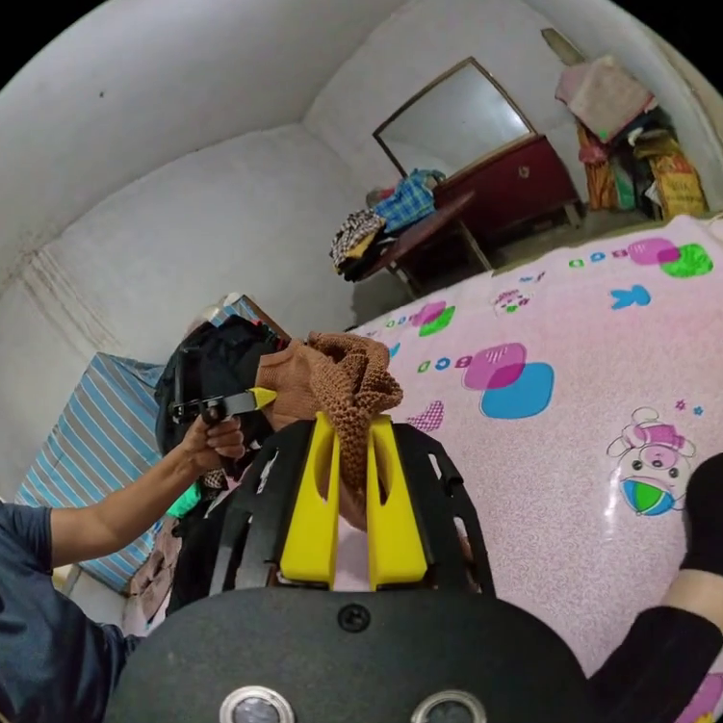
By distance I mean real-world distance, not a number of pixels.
Input: Let me check the distance from point x=557, y=438 to point x=513, y=428. A rough figure will do. Answer in a sentence.
Output: The real-world distance between point x=557, y=438 and point x=513, y=428 is approximately 0.1 m.
Input: camera to point x=253, y=297 distance pls
A rough figure will do. Answer in a sentence.
Output: In this image, the depth of point x=253, y=297 is roughly 2.8 m.
Input: Depth of point x=335, y=301 from the viewer? A rough figure will do. Tell me briefly.
Output: Point x=335, y=301 has a depth from the camera of 3.3 m.
Input: quick check: point x=308, y=293 or point x=513, y=428 closer to cam? Answer in a sentence.
Output: When point x=308, y=293 and point x=513, y=428 are compared by distance to the camera, the closer is point x=513, y=428.
Input: Range to point x=557, y=438? A rough figure will do. Tell me briefly.
Output: The z-distance from the camera to point x=557, y=438 is 0.4 m.
Input: Calculate the distance from point x=117, y=465 to point x=253, y=297. A rough figure will do. Tell me briefly.
Output: The distance of point x=117, y=465 from point x=253, y=297 is about 2.1 m.
